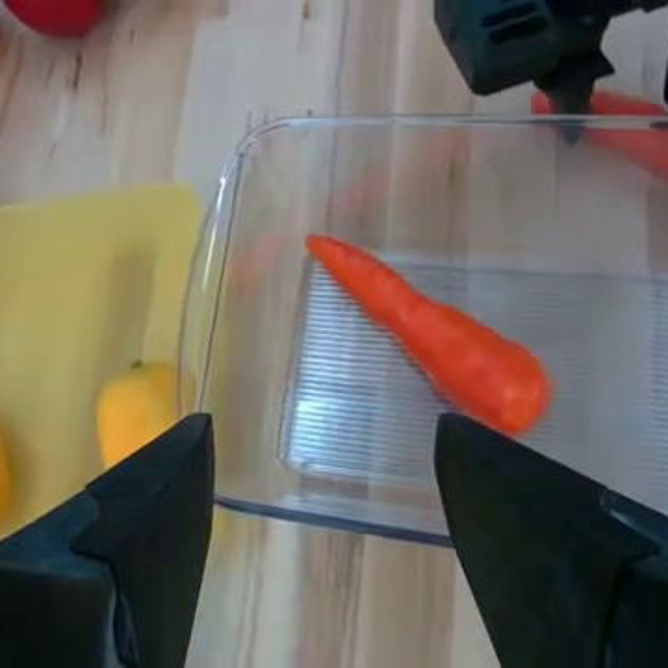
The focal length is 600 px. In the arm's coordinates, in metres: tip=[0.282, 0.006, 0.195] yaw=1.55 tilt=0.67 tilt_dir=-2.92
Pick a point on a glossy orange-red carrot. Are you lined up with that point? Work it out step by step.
Glossy orange-red carrot: pixel (483, 372)
Going straight down, the gripper lands at: (367, 494)
Error right in the image: about 0.053 m
Error up in the image: about 0.048 m
Image right, in the arm's axes = (cos(yaw), sin(yaw)) = (cos(1.55), sin(1.55)) = (0.021, 1.000)
Image up, in the arm's axes = (-sin(yaw), cos(yaw)) = (-1.000, 0.021)
Move = error right * image right + error up * image up = 0.053 * (0.021, 1.000) + 0.048 * (-1.000, 0.021) = (-0.047, 0.054) m
New position = tip + move = (0.282, 0.006) + (-0.047, 0.054) = (0.235, 0.060) m
Length of the move = sqrt((-0.047)^2 + 0.054^2) = 0.072 m
Lined up (within 0.02 m)? 0.072 >= 0.02, so no
